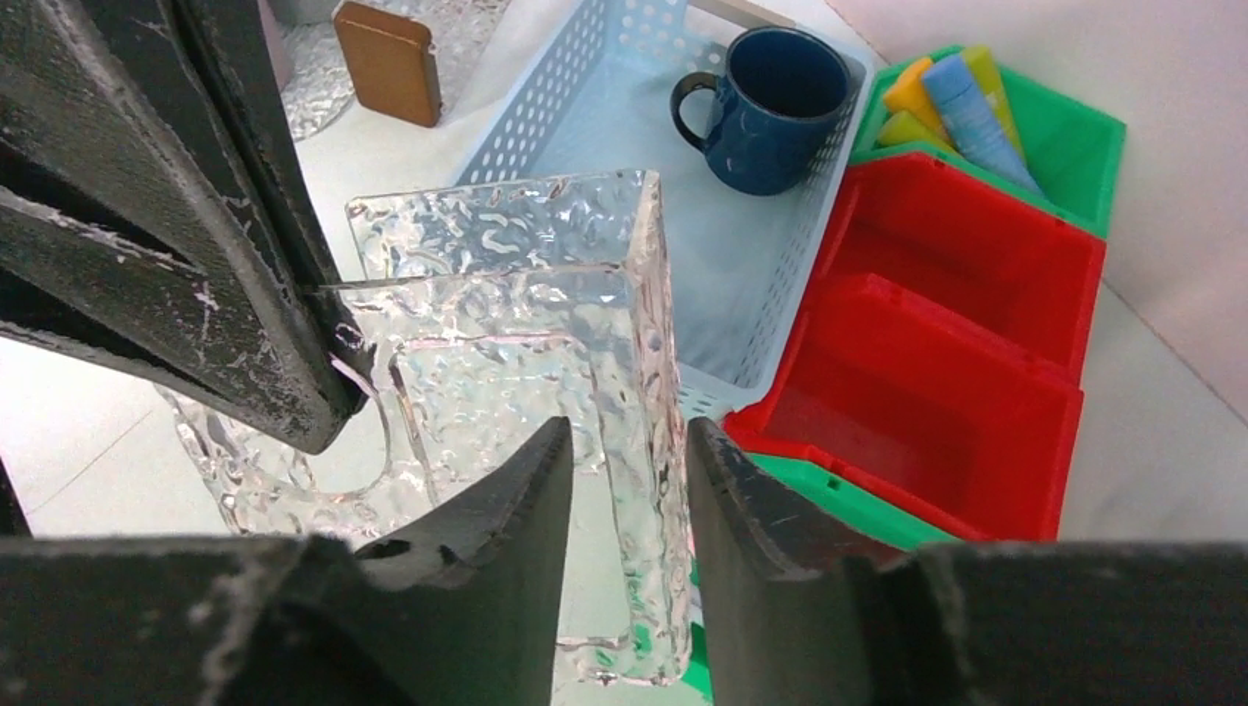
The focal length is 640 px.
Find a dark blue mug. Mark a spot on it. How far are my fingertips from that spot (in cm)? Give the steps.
Where the fingertips would meet: pixel (626, 429), depth ≈ 14.9 cm
Dark blue mug: pixel (782, 87), depth ≈ 47.1 cm
Ahead = object depth - fingertip depth = 47.1 - 14.9 = 32.2 cm
Right of the fingertips ≈ 11.5 cm
Down from the fingertips ≈ -21.8 cm
Straight-line distance = sqrt(ahead^2 + right^2 + down^2) = sqrt(32.2^2 + 11.5^2 + (-21.8)^2) = 40.6 cm
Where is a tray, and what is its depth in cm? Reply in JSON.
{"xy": [583, 118], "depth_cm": 49.1}
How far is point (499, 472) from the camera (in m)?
0.104
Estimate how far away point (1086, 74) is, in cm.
46.6
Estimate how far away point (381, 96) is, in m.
0.450
